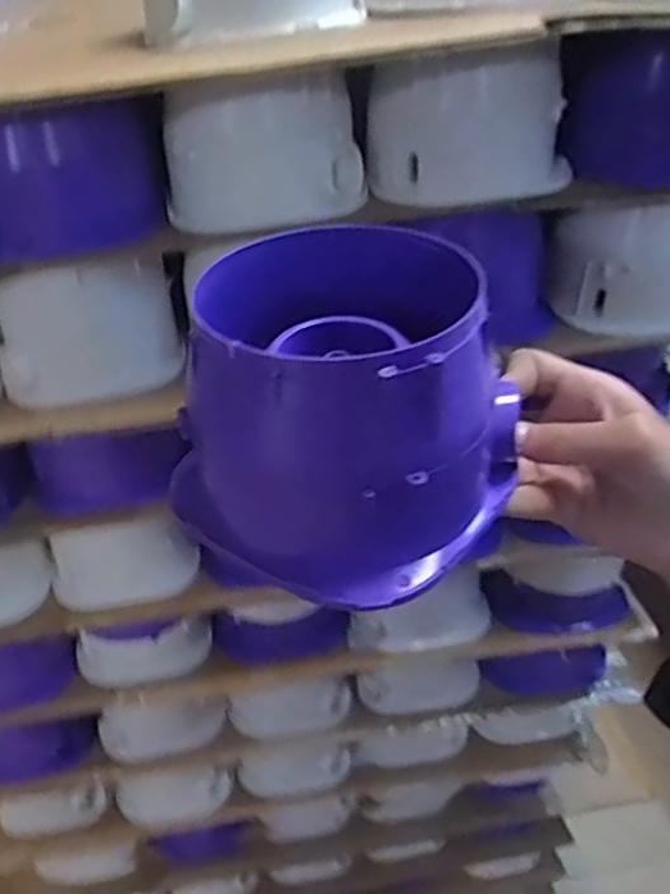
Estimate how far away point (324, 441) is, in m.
0.266
